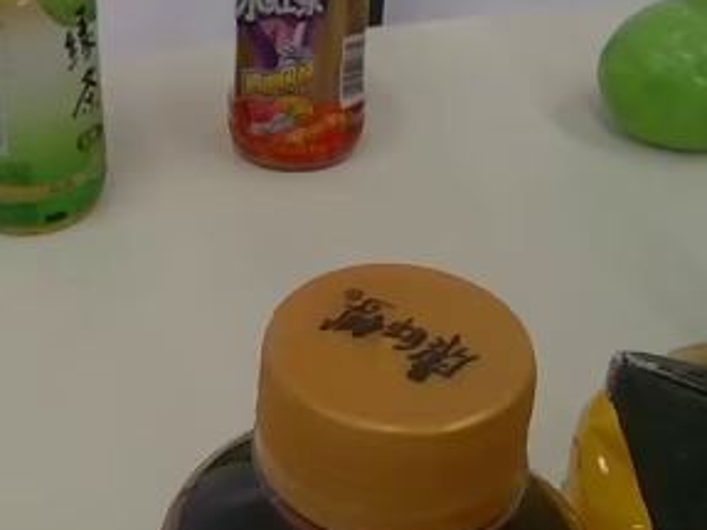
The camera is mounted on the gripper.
Could you tell me how far apart the green pear toy at <703, 60> and the orange cap at <395, 375> really are?
[A] 15.7cm
[B] 38.5cm
[C] 24.6cm
Answer:
B
Distance from camera: which is greater, the green pear toy at <703, 60> or the orange cap at <395, 375>?
[A] the orange cap
[B] the green pear toy
Answer:
B
Please determine how far apart the spot at pixel <580, 134> and the spot at pixel <387, 321> are.
[A] 39.3cm
[B] 22.6cm
[C] 68.6cm
Answer:
A
Tell me the distance from the camera to the spot at pixel <434, 284>.
[A] 5.7cm
[B] 11.4cm
Answer:
B
